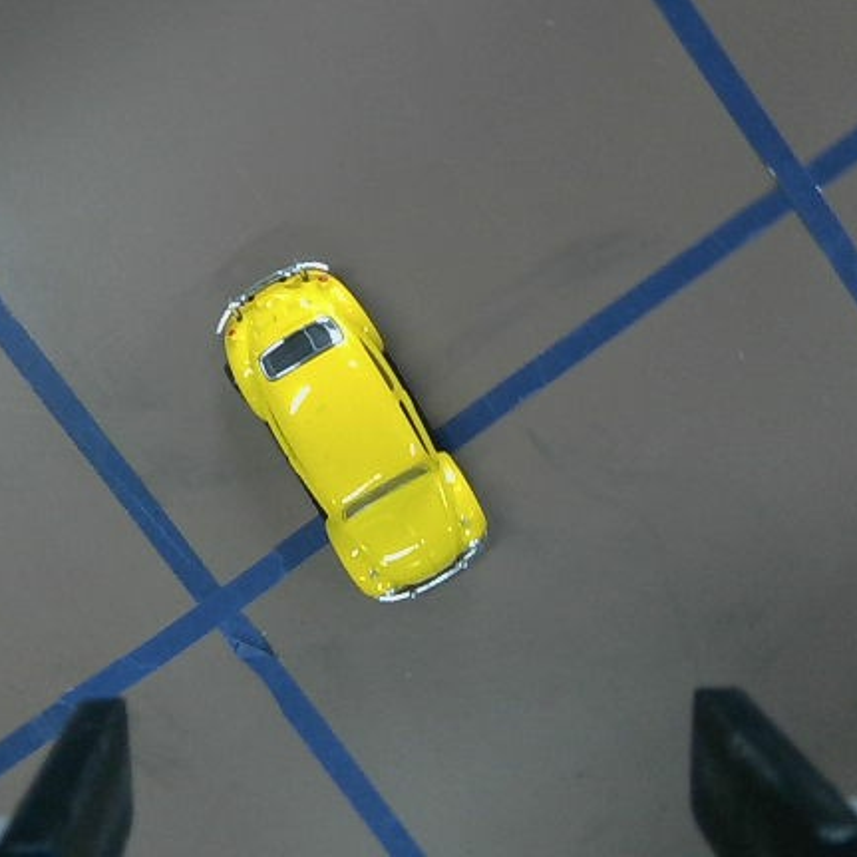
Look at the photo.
open gripper how much for the yellow car?
I'd put it at 42 millimeters.
Length of the yellow car?
It comes to about 115 millimeters.
